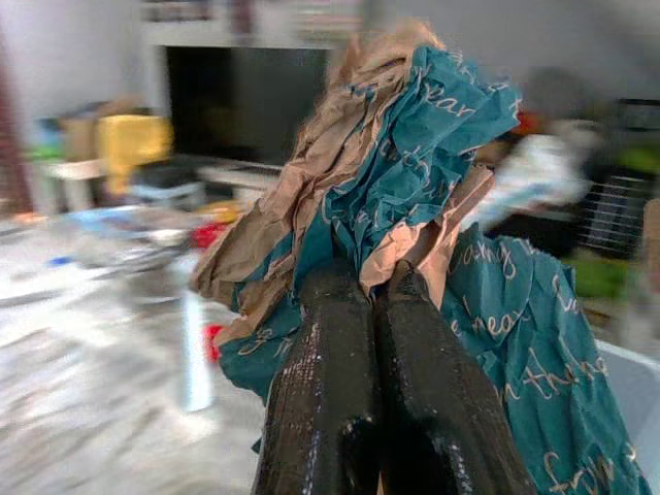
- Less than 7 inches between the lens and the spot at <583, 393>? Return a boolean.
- true
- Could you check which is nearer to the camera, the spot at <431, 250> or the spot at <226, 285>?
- the spot at <431, 250>
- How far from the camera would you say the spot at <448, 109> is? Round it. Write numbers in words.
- four inches
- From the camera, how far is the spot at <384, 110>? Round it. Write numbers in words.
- four inches
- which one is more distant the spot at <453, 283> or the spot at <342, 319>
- the spot at <453, 283>
